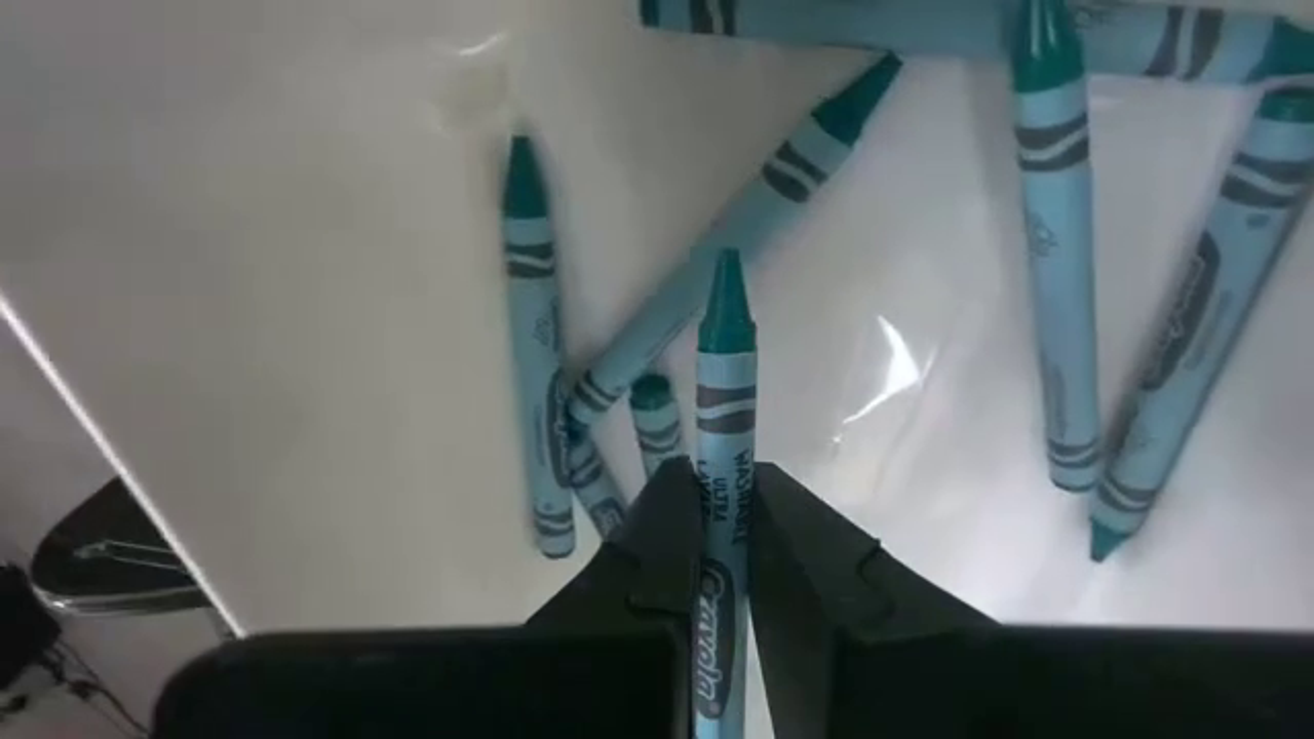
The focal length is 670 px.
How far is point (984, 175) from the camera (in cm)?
10.6
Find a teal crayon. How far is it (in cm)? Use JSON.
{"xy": [526, 222], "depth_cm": 12.7}
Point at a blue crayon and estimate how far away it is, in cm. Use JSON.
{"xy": [1269, 173], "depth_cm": 9.7}
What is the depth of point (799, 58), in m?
0.103
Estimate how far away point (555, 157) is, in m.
0.122
